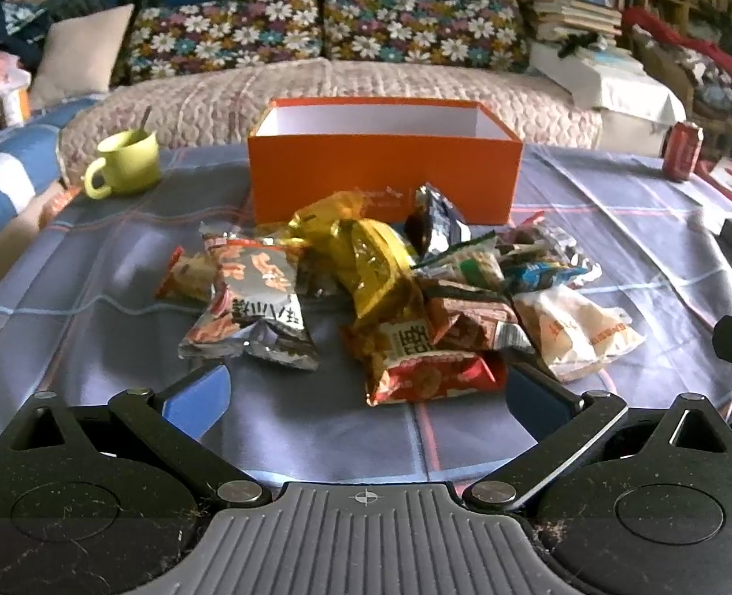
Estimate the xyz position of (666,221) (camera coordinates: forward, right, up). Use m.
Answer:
(0.501, 0.428, 0.100)

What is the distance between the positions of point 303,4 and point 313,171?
4.109 feet

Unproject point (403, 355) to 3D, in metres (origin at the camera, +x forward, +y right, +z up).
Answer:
(0.283, 0.024, -0.038)

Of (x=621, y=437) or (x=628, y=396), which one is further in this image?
(x=628, y=396)

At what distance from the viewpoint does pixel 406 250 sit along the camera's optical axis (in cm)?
33.4

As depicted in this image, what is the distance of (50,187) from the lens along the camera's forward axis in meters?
0.878

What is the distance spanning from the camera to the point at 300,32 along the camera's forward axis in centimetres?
127.6

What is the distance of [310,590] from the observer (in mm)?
44

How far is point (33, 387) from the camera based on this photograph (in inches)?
10.66

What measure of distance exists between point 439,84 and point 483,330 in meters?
0.987

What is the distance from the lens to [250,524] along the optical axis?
0.182ft

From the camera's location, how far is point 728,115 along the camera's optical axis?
3.999 feet

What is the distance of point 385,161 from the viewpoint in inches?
16.32

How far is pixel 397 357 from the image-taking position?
282 mm

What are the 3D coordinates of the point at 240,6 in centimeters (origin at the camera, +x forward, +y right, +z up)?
(124.7, -45.9, 103.1)

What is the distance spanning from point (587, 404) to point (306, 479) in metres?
0.186

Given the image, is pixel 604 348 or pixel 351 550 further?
pixel 604 348

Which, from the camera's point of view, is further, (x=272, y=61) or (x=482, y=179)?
(x=272, y=61)

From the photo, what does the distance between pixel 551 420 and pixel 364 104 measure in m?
0.517

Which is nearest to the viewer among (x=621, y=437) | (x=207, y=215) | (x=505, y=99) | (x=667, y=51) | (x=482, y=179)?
(x=621, y=437)

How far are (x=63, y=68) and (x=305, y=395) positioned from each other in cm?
162.3

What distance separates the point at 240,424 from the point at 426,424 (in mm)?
120

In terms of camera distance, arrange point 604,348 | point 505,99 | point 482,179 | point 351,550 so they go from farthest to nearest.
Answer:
1. point 505,99
2. point 482,179
3. point 604,348
4. point 351,550
